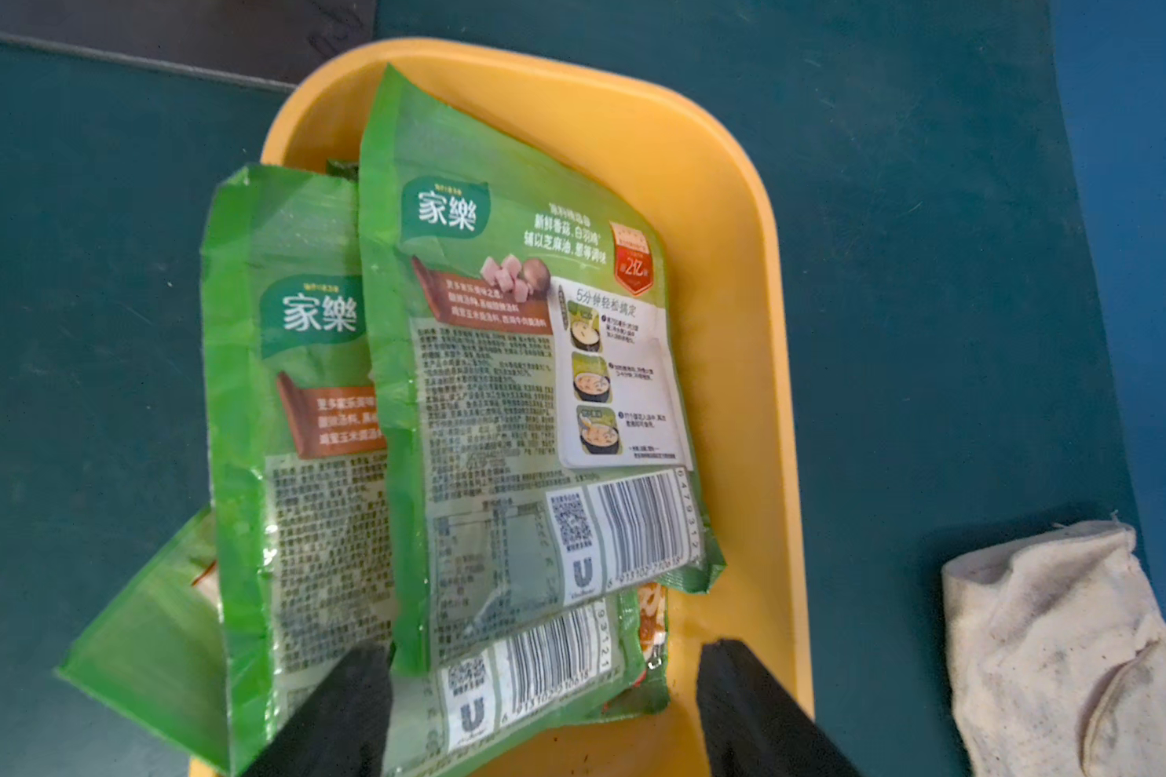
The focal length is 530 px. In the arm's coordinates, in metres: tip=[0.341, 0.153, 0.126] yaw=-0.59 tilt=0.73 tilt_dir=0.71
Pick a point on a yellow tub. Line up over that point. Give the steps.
Yellow tub: pixel (771, 392)
Where the gripper would land: (500, 634)
Offset right in the image ≈ 0.091 m
Offset up in the image ≈ 0.064 m
Image right, in the arm's axes = (cos(yaw), sin(yaw)) = (cos(-0.59), sin(-0.59)) = (0.831, -0.556)
Image up, in the arm's axes = (-sin(yaw), cos(yaw)) = (0.556, 0.831)
Move = offset right × image right + offset up × image up = 0.091 × (0.831, -0.556) + 0.064 × (0.556, 0.831) = (0.111, 0.003) m
Goal = tip + move = (0.341, 0.153) + (0.111, 0.003) = (0.452, 0.156) m
Length of the move = √(0.111² + 0.003²) = 0.111 m
Already lined up (within 0.02 m)? 0.111 ≥ 0.02, so no
